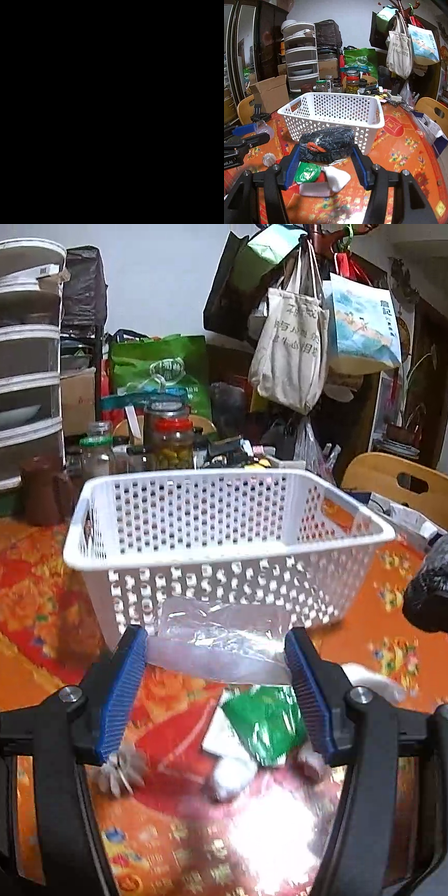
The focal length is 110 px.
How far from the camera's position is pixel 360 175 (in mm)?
73

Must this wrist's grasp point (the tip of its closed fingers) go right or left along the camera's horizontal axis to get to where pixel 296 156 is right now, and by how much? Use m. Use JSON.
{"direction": "left", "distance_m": 0.025}

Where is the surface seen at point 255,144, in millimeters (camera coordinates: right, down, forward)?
(-123, 49, 121)

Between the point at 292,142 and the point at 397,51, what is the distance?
97.4 cm

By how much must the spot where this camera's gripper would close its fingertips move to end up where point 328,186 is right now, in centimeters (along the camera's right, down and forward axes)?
(-0.2, 11.6, 6.0)

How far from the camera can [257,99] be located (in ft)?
1.633

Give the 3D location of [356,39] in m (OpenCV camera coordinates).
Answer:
(0.307, -1.014, 1.205)

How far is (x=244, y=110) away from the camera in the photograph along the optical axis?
20.95 inches

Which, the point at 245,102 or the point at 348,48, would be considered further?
the point at 348,48

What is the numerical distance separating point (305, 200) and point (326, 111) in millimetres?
367

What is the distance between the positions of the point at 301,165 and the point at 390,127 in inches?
15.20

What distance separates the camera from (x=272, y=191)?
0.041m

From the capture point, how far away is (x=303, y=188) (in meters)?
0.179

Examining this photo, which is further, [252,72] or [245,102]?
[252,72]

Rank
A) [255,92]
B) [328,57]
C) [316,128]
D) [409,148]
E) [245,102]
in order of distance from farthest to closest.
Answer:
1. [328,57]
2. [245,102]
3. [255,92]
4. [409,148]
5. [316,128]

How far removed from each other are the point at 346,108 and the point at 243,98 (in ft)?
3.054

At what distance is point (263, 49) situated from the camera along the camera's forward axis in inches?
31.93

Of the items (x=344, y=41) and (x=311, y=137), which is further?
(x=344, y=41)

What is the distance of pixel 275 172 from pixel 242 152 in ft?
0.288

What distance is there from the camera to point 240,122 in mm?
676

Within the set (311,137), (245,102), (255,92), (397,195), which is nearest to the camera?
(397,195)

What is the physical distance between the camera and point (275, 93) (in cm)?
56.4

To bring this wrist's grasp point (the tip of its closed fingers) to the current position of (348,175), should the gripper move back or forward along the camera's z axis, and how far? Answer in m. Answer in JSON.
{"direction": "forward", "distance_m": 0.090}

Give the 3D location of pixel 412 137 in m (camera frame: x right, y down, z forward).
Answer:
(0.328, 0.099, 0.352)

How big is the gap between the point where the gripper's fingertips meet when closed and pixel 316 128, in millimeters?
145

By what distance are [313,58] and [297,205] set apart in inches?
31.03

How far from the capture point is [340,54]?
1144 millimetres
